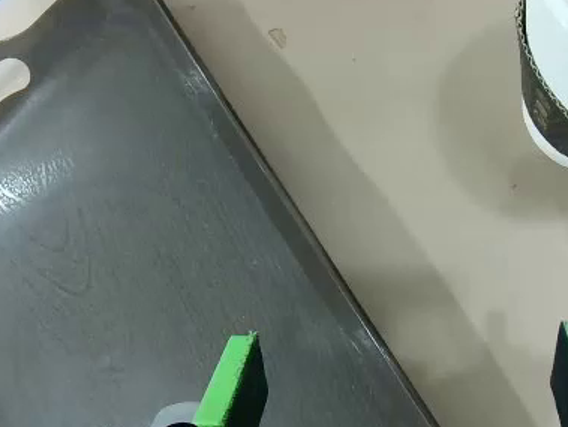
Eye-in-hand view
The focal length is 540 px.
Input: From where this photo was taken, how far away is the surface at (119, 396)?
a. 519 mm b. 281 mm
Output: b. 281 mm
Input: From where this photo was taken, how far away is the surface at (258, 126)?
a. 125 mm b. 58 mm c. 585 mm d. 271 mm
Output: d. 271 mm
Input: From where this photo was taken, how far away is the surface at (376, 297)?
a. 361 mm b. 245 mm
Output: b. 245 mm
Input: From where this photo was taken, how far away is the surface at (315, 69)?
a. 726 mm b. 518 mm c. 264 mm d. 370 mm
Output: c. 264 mm
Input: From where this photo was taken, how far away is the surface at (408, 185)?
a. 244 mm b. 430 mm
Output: a. 244 mm
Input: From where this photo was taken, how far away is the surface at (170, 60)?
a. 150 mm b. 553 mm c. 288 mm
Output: c. 288 mm
